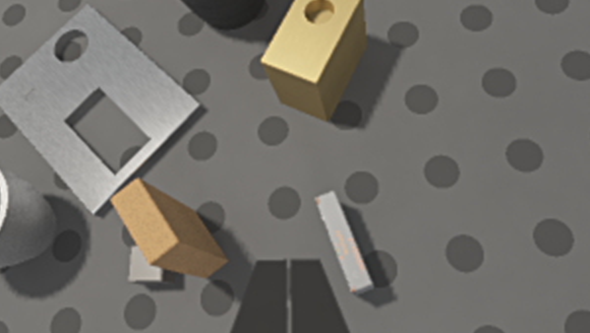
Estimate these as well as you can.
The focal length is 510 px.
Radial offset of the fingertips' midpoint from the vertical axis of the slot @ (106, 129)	22.8 cm
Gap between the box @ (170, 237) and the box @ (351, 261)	7.4 cm
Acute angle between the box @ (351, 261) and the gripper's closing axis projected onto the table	71°
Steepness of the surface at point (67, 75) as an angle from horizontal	0°
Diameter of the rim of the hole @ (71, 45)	3.2 cm
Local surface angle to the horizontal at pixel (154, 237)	0°
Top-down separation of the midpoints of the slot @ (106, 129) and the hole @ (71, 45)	9.1 cm
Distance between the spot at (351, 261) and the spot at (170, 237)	11.0 cm
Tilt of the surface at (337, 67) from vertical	0°
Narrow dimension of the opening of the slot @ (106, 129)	3.9 cm
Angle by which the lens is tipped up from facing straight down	19°
